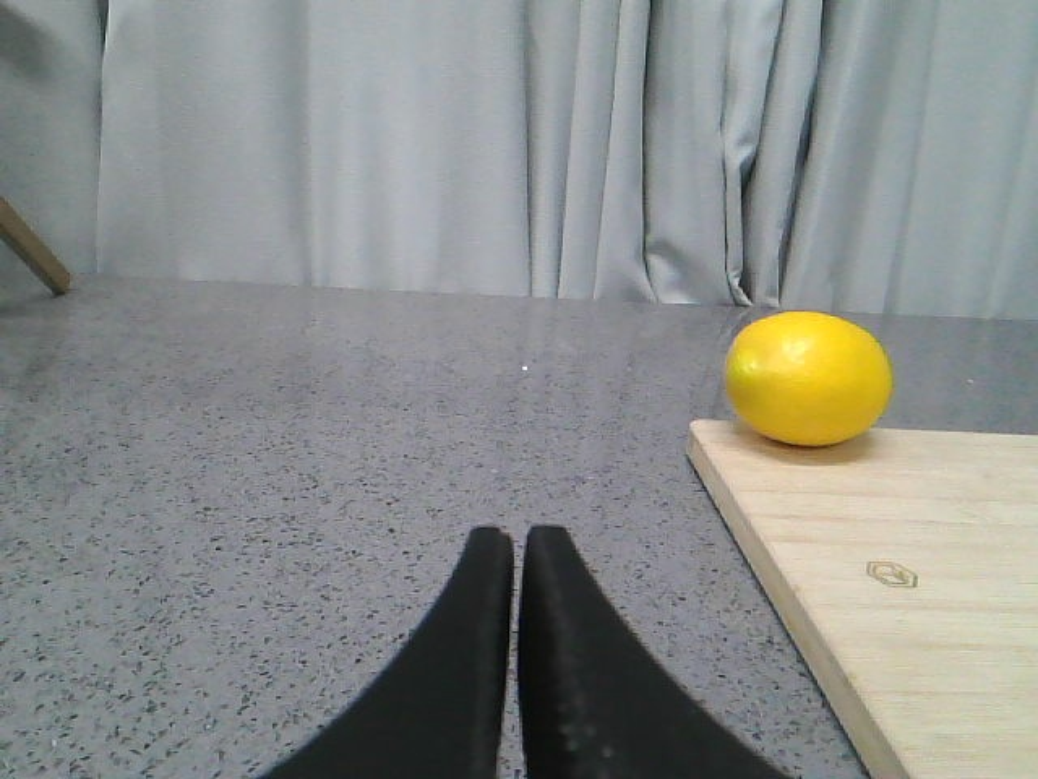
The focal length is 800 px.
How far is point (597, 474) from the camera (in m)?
0.393
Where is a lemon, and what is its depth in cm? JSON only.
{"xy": [810, 378], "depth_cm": 35.6}
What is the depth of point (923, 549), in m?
0.309
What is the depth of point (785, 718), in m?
0.245
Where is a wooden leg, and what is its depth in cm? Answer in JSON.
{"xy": [33, 247], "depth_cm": 59.0}
